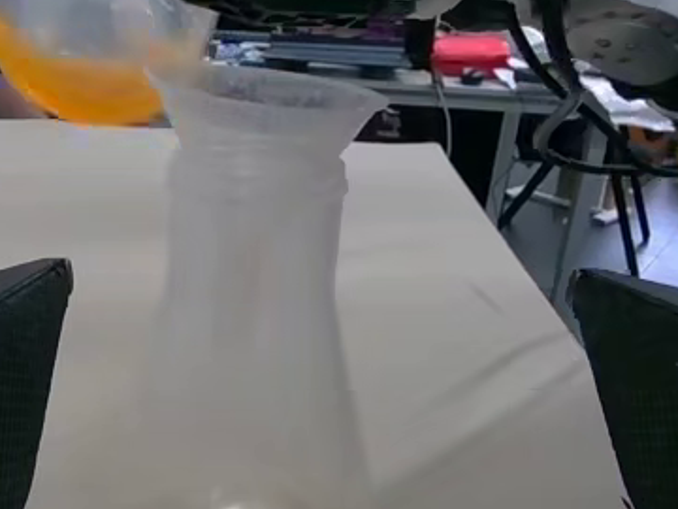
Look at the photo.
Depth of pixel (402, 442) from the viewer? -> 31 centimetres
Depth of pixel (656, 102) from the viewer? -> 38 centimetres
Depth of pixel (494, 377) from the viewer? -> 37 centimetres
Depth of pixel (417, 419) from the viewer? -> 33 centimetres
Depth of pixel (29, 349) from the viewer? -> 8 centimetres
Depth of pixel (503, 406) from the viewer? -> 35 centimetres
